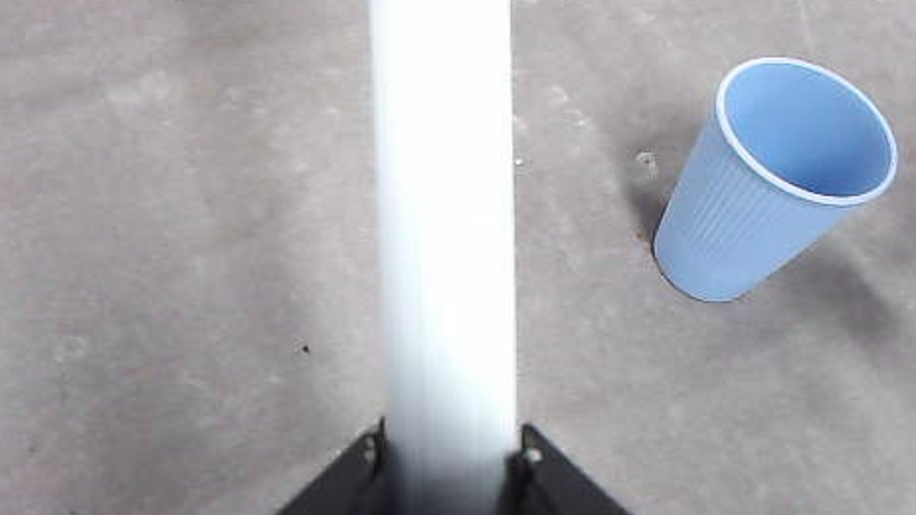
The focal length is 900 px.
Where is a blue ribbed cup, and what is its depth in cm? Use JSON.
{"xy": [796, 149], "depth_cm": 45.9}
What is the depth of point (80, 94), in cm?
46.7
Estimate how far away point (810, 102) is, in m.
0.444
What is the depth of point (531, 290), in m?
0.457
